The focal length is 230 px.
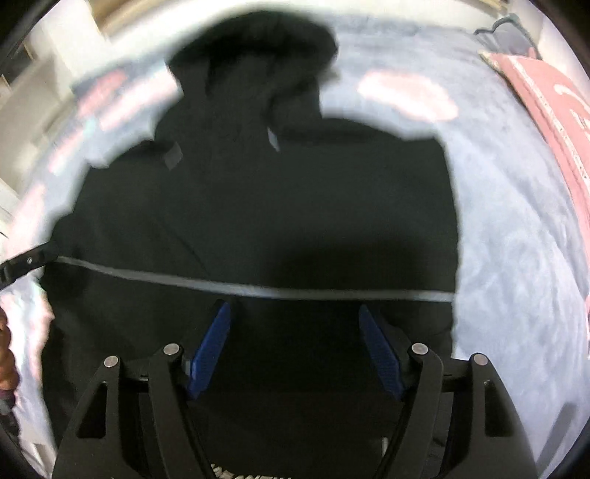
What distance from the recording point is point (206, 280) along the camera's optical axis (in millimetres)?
176

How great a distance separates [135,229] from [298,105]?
21.9 centimetres

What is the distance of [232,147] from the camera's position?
212 mm

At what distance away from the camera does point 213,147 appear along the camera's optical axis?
0.215 m

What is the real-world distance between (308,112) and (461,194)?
0.187 meters

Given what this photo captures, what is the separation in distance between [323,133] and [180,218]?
0.528 ft

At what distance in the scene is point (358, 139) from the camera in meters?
0.200

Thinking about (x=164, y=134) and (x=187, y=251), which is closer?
(x=187, y=251)

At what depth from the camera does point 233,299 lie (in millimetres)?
168

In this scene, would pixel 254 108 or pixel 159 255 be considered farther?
pixel 254 108

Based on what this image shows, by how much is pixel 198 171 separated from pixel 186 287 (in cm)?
11.6

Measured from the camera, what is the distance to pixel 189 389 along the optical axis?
6.0cm

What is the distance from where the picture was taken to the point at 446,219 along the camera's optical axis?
0.171 m

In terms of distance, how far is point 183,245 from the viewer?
0.618 ft

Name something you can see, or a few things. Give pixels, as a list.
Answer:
- jacket (280, 206)

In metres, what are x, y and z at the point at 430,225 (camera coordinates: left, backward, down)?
(-0.119, -0.173, -0.017)

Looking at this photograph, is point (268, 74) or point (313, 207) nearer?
point (313, 207)

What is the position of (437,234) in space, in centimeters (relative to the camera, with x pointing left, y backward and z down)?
(-12.7, -17.2, -0.9)
